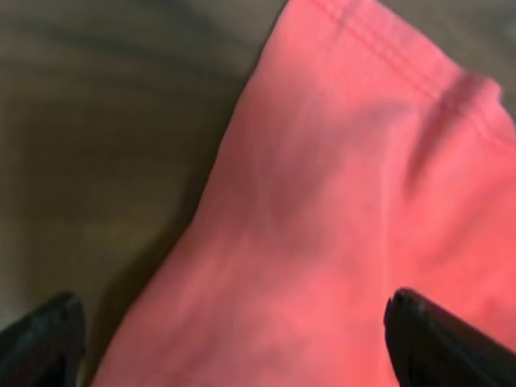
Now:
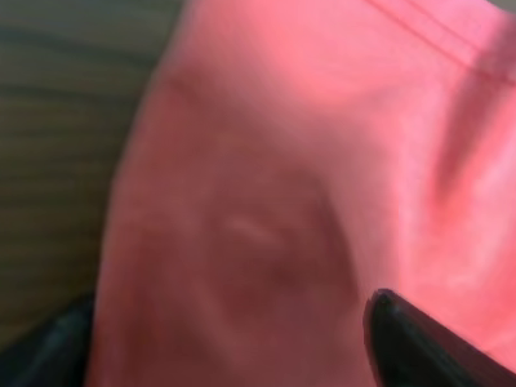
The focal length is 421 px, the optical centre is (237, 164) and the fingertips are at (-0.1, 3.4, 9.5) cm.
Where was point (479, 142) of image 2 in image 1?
[437, 149]
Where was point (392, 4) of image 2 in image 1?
[392, 57]
